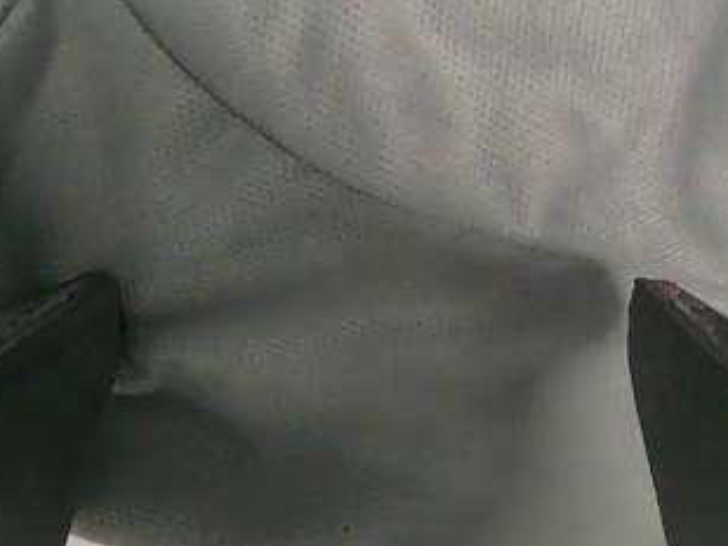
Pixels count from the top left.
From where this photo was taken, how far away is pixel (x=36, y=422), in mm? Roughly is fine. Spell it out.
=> one hundred twenty-four millimetres
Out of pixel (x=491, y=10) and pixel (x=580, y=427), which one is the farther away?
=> pixel (x=580, y=427)
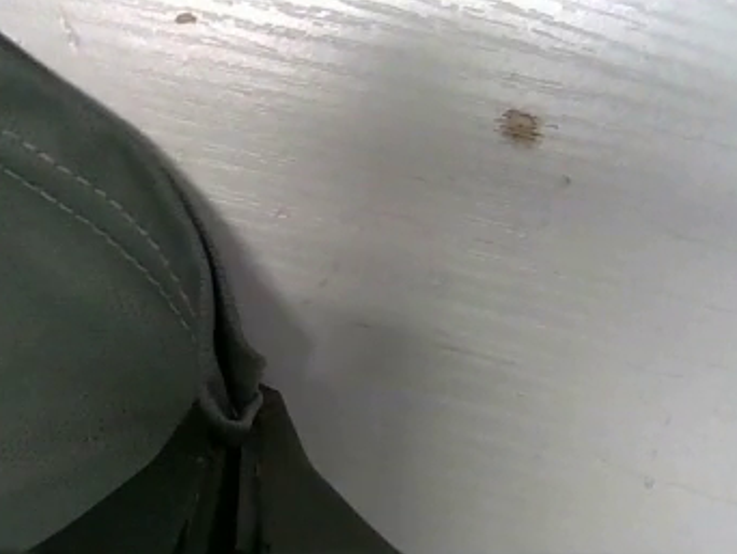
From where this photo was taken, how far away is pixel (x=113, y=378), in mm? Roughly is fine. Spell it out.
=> one hundred forty-six millimetres
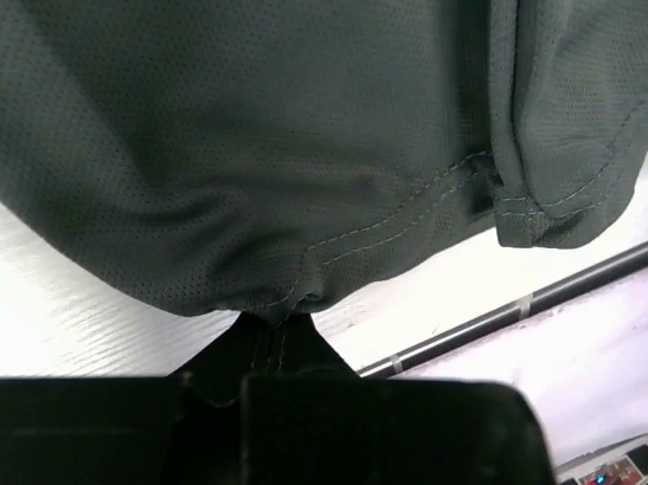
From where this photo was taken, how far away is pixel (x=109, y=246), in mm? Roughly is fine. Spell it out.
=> one hundred one millimetres
